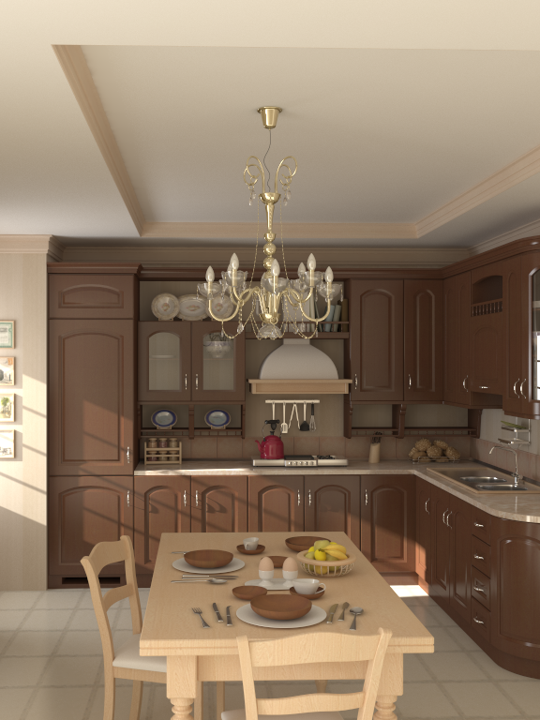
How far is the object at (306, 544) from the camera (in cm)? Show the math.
Edges: (288, 547), (328, 538)
Real span ≈ 18.1 cm
Span in the image = √((328 - 288)² + (547 - 538)²) = 41 px
Focal length ≈ 830 px
Distance = focal length × real span / span in the image = 830 × 18.1 / 41 = 366.4 cm
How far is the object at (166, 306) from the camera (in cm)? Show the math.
Edges: (151, 306), (179, 306)
Real span ≈ 21.2 cm
Span in the image = 179 - 151 = 28 px
Distance = focal length × real span / span in the image = 830 × 21.2 / 28 = 628.4 cm
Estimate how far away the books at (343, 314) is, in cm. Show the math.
Edges: (344, 298), (343, 330)
Real span ≈ 24.8 cm
Span in the image = √((344 - 343)² + (330 - 298)²) = 32 px
Distance = focal length × real span / span in the image = 830 × 24.8 / 32 = 643.2 cm
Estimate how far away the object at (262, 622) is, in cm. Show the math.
Edges: (236, 614), (325, 618)
Real span ≈ 29.8 cm
Span in the image = √((325 - 236)² + (618 - 614)²) = 89 px
Distance = focal length × real span / span in the image = 830 × 29.8 / 89 = 277.9 cm
